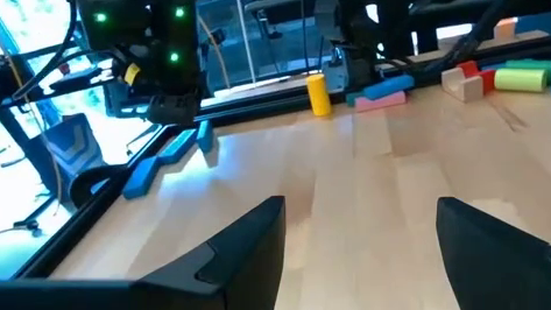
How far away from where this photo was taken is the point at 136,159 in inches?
23.90

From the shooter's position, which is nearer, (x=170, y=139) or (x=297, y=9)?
(x=170, y=139)

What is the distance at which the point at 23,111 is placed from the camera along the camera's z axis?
8.125 ft

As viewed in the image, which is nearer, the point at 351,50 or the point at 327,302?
the point at 327,302

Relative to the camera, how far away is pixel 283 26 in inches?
40.61

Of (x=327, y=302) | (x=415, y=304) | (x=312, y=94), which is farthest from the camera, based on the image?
(x=312, y=94)

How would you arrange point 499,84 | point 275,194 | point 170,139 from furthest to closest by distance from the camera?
point 170,139 > point 499,84 > point 275,194

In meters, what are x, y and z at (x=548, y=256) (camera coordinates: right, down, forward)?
(0.050, 0.019, 0.064)

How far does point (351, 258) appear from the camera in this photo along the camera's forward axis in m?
0.313

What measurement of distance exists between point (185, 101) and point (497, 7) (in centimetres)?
45.8

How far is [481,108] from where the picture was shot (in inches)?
18.25

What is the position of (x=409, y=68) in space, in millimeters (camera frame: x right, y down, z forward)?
(219, -142, 593)

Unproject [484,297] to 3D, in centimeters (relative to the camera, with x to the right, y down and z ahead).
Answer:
(4.5, 3.1, 7.6)

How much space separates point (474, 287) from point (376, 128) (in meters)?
0.435

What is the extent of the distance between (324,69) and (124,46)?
331mm

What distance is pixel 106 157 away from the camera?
294.5 cm

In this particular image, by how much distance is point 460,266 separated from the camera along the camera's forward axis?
8.6 cm

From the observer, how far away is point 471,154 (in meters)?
0.386

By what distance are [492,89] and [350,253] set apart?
13.62 inches

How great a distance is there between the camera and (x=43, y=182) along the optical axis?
8.584 ft

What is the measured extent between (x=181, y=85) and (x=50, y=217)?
95.78 inches

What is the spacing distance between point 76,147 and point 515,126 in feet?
9.094

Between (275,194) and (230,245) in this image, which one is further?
(275,194)
